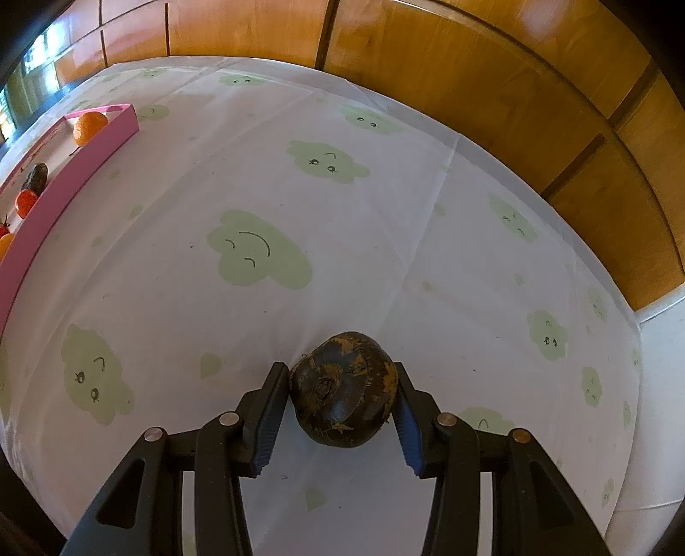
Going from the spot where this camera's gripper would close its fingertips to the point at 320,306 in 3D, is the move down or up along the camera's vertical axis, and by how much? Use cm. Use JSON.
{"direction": "up", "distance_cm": 3.3}

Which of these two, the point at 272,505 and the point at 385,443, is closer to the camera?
the point at 272,505

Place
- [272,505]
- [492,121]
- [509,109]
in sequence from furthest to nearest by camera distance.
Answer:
[492,121], [509,109], [272,505]

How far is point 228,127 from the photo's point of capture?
0.586ft

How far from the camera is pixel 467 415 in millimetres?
134

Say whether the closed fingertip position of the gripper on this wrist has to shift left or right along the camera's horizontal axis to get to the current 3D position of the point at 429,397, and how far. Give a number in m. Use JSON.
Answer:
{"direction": "right", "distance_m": 0.034}

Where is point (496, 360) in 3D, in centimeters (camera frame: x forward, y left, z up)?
(15.2, -10.8, -4.2)

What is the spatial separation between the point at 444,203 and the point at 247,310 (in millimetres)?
172

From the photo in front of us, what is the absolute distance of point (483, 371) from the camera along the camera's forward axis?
147 millimetres

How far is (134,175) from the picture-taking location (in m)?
0.142

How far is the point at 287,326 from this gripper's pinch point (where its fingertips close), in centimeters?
3.5

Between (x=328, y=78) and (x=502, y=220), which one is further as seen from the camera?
(x=328, y=78)

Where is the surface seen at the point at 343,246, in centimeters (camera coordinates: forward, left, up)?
(15.7, -0.3, 3.1)

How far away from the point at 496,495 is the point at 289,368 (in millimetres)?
106

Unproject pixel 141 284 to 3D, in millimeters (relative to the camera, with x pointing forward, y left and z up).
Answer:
(120, 111, 8)

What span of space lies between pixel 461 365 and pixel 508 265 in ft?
0.349

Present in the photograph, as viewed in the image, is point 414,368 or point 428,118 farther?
point 428,118

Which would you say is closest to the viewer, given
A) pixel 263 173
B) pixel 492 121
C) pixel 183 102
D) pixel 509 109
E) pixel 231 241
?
pixel 231 241

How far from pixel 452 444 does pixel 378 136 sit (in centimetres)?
24.6

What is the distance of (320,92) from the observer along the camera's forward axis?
230 millimetres

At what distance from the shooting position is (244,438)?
7.0 centimetres

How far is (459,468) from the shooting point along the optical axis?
0.177 ft

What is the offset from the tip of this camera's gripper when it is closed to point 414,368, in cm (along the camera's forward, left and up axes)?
(0.9, -4.1, -0.2)

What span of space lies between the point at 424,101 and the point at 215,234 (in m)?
0.317

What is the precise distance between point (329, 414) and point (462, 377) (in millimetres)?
94

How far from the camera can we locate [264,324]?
0.426ft

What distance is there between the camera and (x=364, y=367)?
0.095 meters
